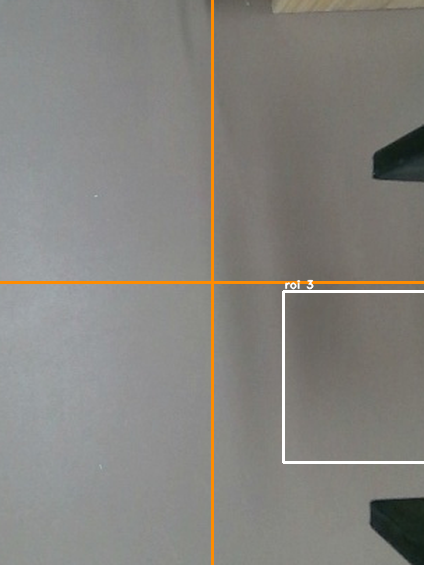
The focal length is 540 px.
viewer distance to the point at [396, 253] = 60.6 centimetres
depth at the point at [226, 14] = 57.3 centimetres
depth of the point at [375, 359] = 60.1 centimetres
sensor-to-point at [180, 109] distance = 56.1 centimetres
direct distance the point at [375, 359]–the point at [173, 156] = 30.8 centimetres
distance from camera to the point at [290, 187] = 58.3 centimetres
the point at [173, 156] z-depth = 55.8 centimetres
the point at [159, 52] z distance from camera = 55.8 centimetres
